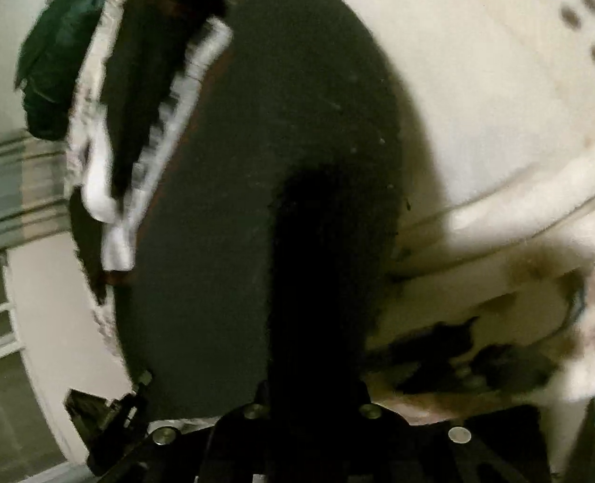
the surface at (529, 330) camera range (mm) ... 125
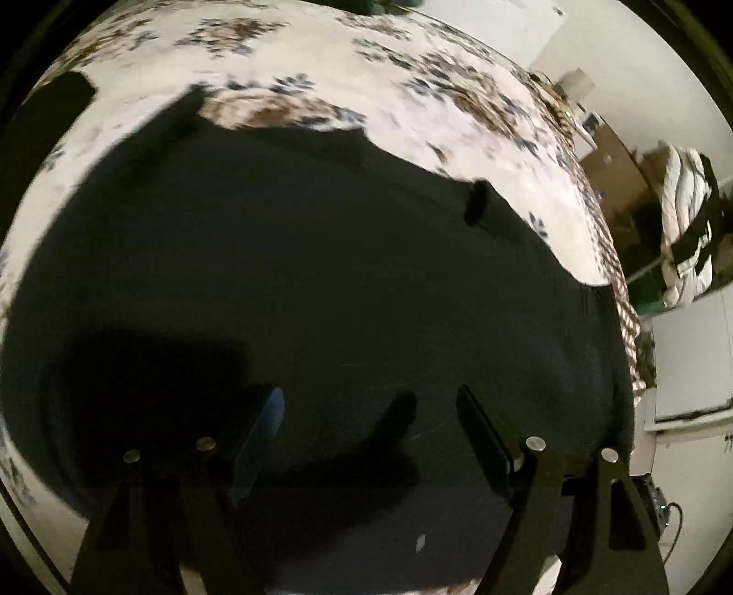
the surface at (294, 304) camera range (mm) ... 136
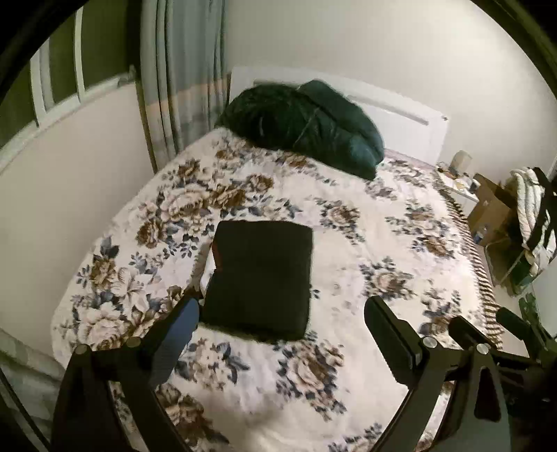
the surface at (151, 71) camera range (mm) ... 756
